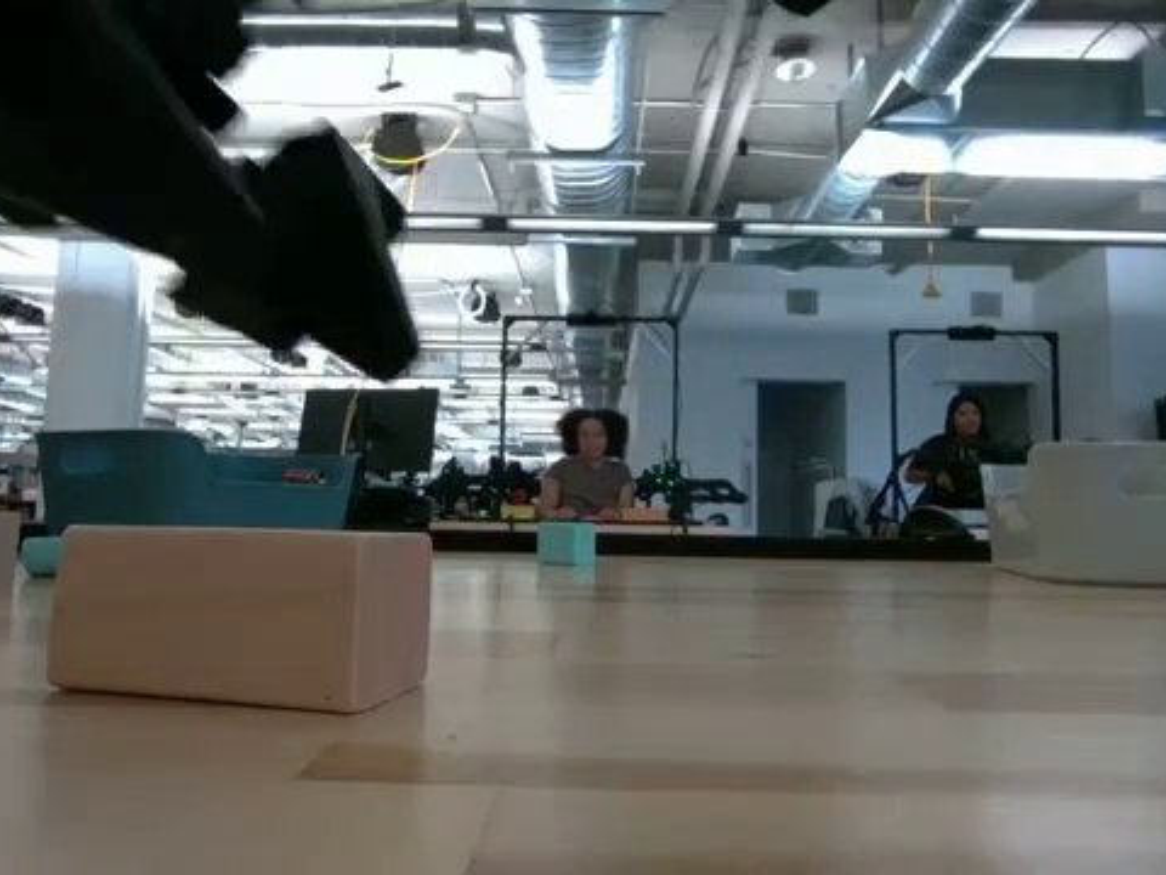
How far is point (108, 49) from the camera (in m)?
0.12
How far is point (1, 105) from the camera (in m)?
0.12
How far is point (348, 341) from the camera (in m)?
0.17
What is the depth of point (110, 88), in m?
0.12
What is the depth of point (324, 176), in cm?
19.2
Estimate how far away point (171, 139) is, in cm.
11.5
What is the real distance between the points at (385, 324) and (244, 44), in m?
0.09
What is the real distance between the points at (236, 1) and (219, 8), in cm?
0.5
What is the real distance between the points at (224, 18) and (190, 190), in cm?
10.5
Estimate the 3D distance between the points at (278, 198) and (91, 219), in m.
0.08
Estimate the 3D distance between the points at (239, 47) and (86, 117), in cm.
9.7
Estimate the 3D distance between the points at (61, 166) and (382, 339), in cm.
6.5
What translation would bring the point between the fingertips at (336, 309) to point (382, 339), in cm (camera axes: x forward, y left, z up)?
2.6, -0.1, -0.2
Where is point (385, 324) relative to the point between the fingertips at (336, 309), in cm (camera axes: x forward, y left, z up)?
2.7, -0.2, 0.1
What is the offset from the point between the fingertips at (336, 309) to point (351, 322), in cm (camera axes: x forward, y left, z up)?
2.9, 0.6, 0.2
